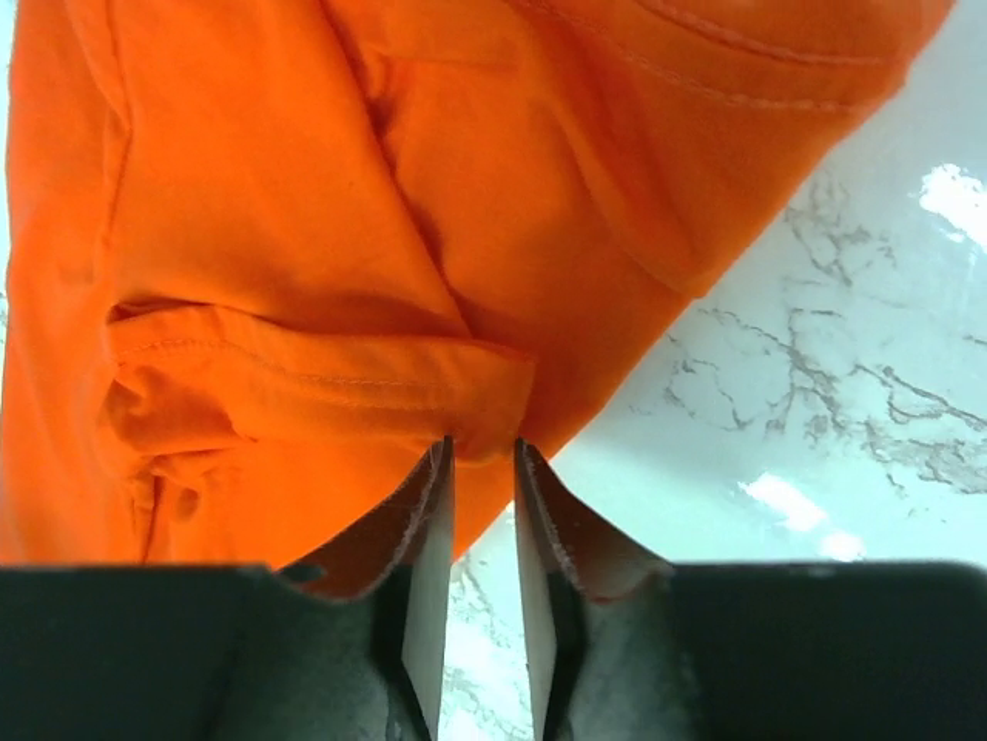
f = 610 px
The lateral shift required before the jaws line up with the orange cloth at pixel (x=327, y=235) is 40 millimeters left.
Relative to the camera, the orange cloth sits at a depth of 155 millimeters.
